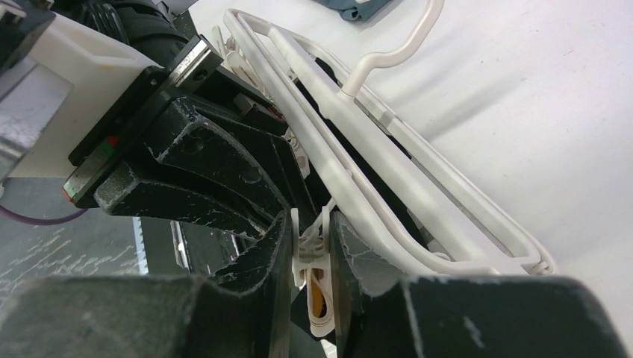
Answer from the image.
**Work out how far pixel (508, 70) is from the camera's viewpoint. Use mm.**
Roughly 309 mm from the viewpoint.

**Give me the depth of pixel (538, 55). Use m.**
Close to 0.304 m.

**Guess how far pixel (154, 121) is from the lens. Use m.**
It's about 0.112 m away.

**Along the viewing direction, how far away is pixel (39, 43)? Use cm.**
Roughly 8.1 cm from the viewpoint.

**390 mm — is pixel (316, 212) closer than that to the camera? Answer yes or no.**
Yes.

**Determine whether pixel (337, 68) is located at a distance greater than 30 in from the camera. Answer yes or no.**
No.

